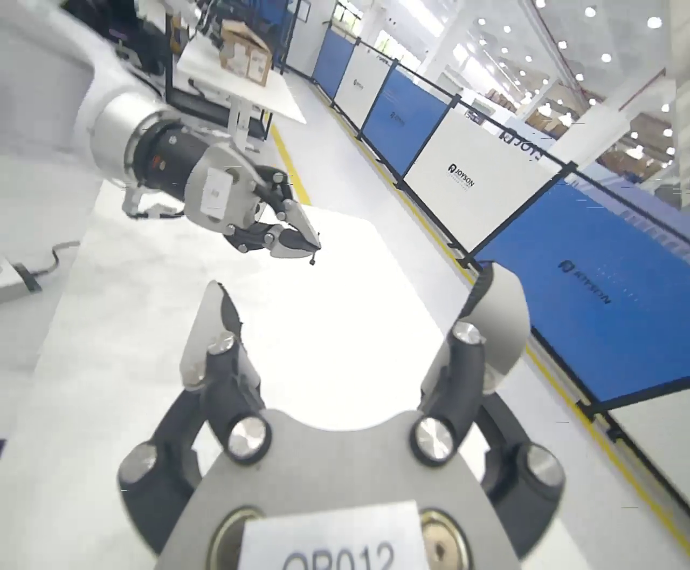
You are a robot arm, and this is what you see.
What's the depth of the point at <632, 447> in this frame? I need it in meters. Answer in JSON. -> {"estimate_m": 1.618}
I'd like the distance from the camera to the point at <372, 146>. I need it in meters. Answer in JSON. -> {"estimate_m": 3.530}
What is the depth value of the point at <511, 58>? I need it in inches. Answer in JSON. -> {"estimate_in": 155.7}
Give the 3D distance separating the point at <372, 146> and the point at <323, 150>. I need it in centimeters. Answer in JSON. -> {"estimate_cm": 115.4}
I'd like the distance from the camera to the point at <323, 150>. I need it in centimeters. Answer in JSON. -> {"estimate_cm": 268.4}
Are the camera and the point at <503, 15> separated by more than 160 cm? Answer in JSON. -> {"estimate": true}
